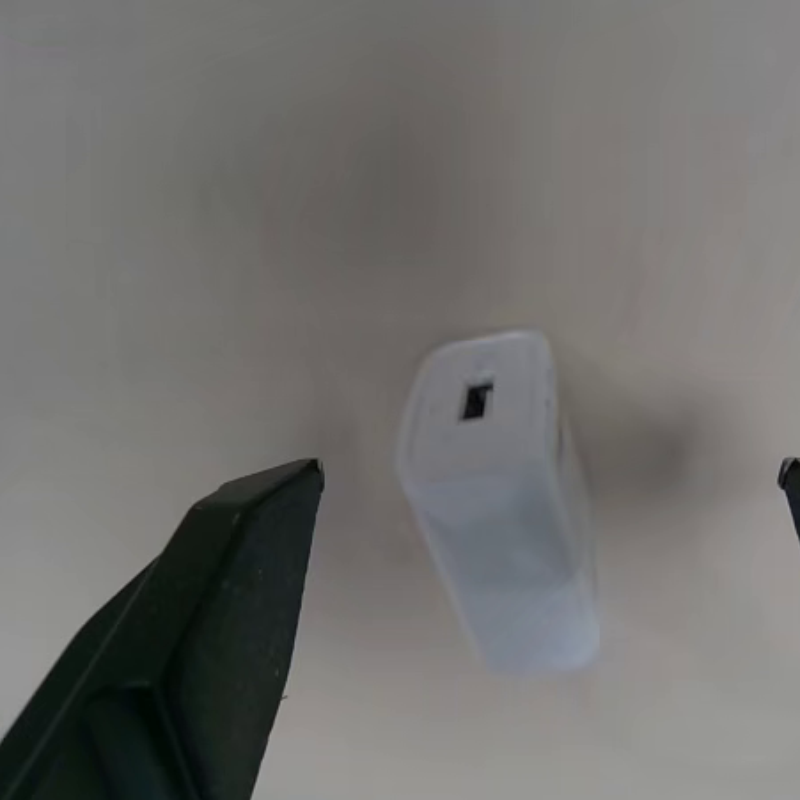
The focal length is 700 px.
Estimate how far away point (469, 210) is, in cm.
10.0
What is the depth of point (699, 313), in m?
0.11
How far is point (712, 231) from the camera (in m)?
0.10
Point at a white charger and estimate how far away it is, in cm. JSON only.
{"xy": [502, 495], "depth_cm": 9.2}
